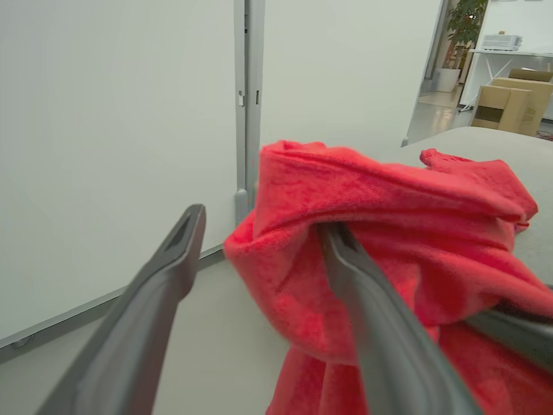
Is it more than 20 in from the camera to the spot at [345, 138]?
yes
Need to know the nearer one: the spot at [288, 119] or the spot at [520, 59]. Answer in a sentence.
In the comparison between the spot at [288, 119] and the spot at [520, 59], the closer to the camera is the spot at [288, 119].
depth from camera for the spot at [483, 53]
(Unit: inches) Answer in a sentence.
By my estimate, the spot at [483, 53] is 121.9 in from the camera.
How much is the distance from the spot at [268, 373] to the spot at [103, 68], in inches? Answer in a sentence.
The distance of the spot at [268, 373] from the spot at [103, 68] is about 26.2 in.
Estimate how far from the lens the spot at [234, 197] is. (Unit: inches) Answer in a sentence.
From where the picture was taken, the spot at [234, 197] is about 31.4 in away.
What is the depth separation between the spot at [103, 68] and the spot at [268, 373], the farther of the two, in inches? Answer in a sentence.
The camera's distance to the spot at [268, 373] is greater than its distance to the spot at [103, 68] by 5.4 in.
